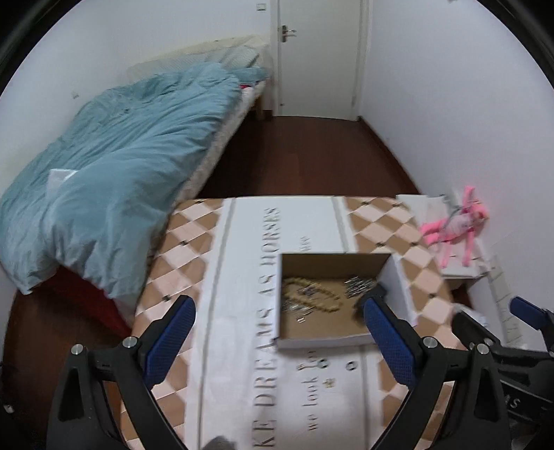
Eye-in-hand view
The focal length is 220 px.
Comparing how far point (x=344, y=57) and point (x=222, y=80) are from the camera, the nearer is point (x=222, y=80).
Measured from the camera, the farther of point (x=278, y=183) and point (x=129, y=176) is point (x=278, y=183).
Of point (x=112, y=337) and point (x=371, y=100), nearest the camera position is point (x=112, y=337).
